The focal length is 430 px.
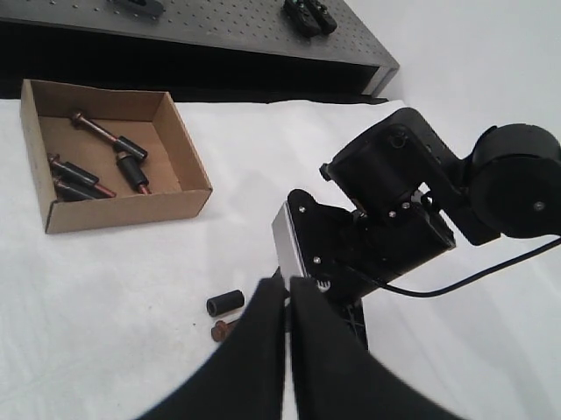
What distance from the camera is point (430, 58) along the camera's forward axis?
0.891 m

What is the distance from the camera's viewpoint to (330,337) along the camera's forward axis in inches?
3.32

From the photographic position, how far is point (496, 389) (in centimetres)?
54.0

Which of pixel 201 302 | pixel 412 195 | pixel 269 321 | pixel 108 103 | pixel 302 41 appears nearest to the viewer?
pixel 269 321

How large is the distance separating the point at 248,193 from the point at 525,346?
0.453 metres

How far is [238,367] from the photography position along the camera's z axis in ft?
0.243

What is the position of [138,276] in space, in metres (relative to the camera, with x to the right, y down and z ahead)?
(-0.133, 0.080, 0.407)

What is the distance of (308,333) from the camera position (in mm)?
86

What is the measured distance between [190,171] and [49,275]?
0.566 feet

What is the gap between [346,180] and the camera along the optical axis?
0.295 meters

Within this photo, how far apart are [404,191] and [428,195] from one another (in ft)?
0.068

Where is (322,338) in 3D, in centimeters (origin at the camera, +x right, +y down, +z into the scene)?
(0.8, 2.8, 8.4)

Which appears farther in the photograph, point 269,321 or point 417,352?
point 417,352

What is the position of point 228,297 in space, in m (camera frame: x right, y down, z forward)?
(-0.052, 0.104, 0.425)

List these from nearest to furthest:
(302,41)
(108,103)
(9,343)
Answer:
(9,343)
(108,103)
(302,41)

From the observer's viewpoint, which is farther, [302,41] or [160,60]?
[302,41]

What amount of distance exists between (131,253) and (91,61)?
10.61 inches

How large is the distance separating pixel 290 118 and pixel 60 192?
389mm

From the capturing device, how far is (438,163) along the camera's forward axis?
275 mm

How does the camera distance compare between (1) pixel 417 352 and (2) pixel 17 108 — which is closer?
(2) pixel 17 108

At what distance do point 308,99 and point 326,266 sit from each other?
55.3 centimetres

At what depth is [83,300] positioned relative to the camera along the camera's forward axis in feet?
1.211

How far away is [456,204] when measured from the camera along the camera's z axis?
0.907ft
